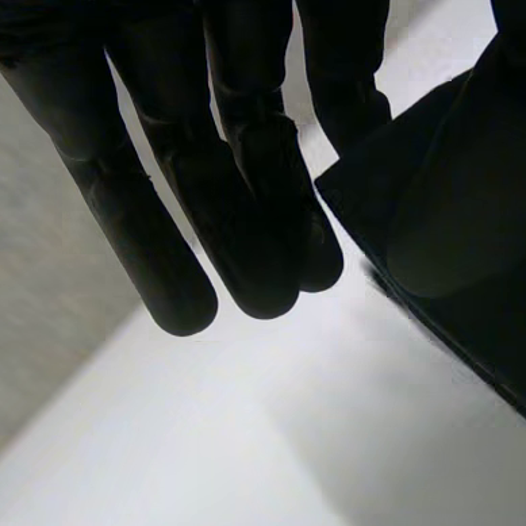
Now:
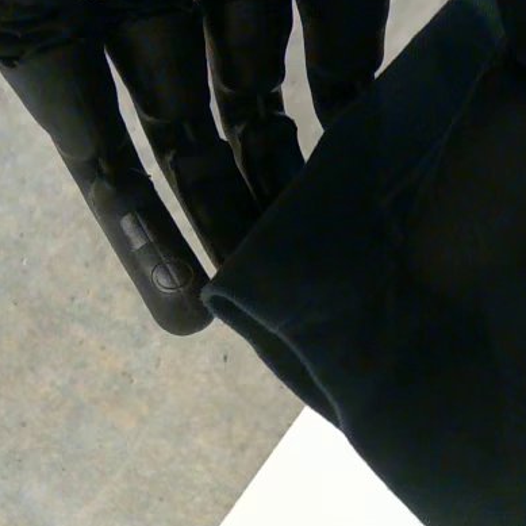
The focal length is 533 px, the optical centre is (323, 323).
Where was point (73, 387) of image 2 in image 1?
out of view
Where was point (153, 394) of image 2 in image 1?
[24, 251]
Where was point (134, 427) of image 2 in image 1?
[4, 279]
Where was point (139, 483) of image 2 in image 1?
[5, 329]
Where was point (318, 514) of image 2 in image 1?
[161, 361]
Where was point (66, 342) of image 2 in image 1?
out of view
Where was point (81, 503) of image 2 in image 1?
out of view
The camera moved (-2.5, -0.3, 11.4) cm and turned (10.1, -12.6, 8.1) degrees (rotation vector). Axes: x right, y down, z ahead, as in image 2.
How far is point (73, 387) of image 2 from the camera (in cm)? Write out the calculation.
Match in image 1: out of view, so can't triangulate
Depth ~ 50.9 cm
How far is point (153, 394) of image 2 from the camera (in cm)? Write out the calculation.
Match in image 1: (24, 251)
Lens distortion: small
Without the rotation = (24, 251) rotated by (-10.1, 12.6, -8.1) degrees = (163, 379)
Shift in y = 379 - 394 = -15 px
Pixels from centre = 379 - 323 = 56 px
Depth = (focal length * move down - pixels from centre * move ahead) / shift = (533 * (-0.3) - 56 * 11.4) / (-15) = (-159.9 - 638.4) / (-15) = -798.3 / (-15) = 53.2 cm
